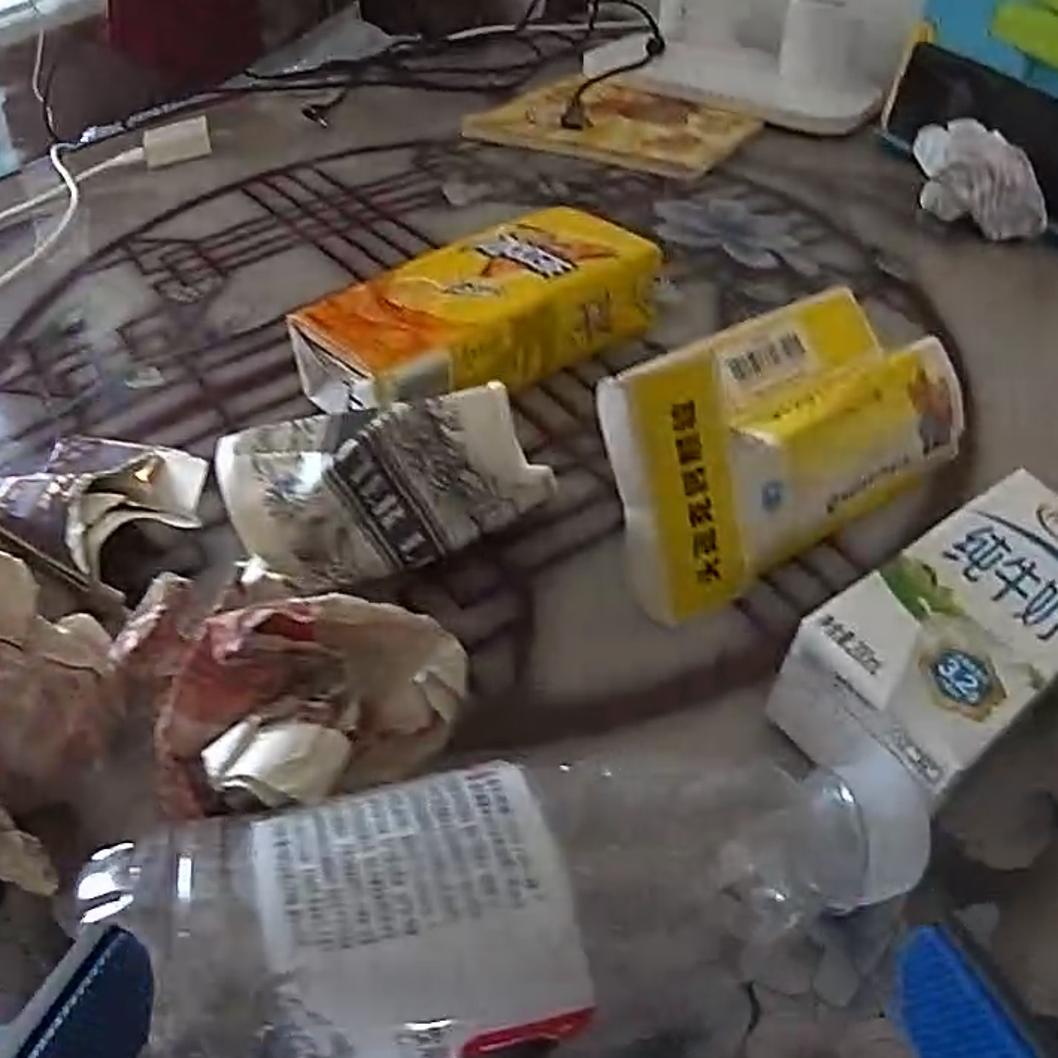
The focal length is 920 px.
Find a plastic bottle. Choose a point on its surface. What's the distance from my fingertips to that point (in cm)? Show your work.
Where the fingertips would meet: pixel (530, 907), depth ≈ 13.1 cm
Plastic bottle: pixel (464, 913), depth ≈ 14.7 cm
Forward = object depth - fingertip depth = 14.7 - 13.1 = 1.6 cm
Right of the fingertips ≈ -1.1 cm
Down from the fingertips ≈ 0.6 cm
Distance = √(forward² + right² + down²) = √(1.6² + (-1.1)² + 0.6²) = 2.0 cm
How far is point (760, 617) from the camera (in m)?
0.26
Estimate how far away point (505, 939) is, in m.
0.15
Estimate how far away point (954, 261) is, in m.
0.41
